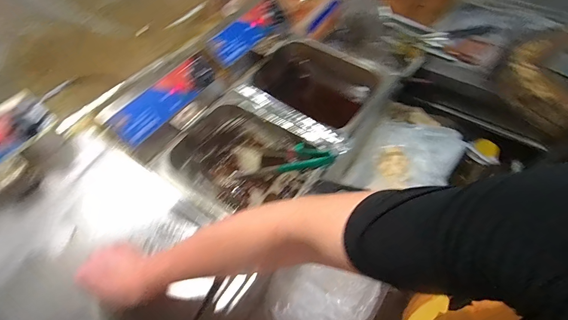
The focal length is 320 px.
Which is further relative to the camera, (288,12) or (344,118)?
(288,12)

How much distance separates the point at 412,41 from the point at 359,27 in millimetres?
184

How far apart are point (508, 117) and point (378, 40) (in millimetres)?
497

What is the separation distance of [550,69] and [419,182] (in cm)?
50.0

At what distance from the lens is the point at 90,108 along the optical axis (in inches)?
35.11

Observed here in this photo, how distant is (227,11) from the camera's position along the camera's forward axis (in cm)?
109.3

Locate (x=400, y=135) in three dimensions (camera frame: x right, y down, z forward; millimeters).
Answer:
(322, -69, 882)

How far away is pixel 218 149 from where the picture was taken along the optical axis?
80.5cm

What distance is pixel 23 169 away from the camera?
65.4 centimetres

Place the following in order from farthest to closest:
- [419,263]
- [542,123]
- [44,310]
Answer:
[542,123] → [44,310] → [419,263]

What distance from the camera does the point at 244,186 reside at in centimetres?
73.8

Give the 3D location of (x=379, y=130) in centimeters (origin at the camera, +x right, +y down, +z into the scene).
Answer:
(26.3, -8.0, 88.1)

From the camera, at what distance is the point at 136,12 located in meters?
0.894

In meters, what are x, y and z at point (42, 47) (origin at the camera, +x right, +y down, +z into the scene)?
(-0.558, -0.261, 0.751)

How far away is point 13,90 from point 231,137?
0.490 metres

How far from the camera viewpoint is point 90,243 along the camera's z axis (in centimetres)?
59.4

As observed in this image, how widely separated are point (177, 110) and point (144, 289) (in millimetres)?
422

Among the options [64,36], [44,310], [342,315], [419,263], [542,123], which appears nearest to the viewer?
[419,263]

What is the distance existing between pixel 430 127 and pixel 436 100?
1.269ft

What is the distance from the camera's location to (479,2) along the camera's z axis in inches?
49.08

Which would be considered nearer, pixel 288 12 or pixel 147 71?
pixel 147 71

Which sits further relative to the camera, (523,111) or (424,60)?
(424,60)

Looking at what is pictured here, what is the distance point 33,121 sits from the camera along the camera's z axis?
68.1 cm
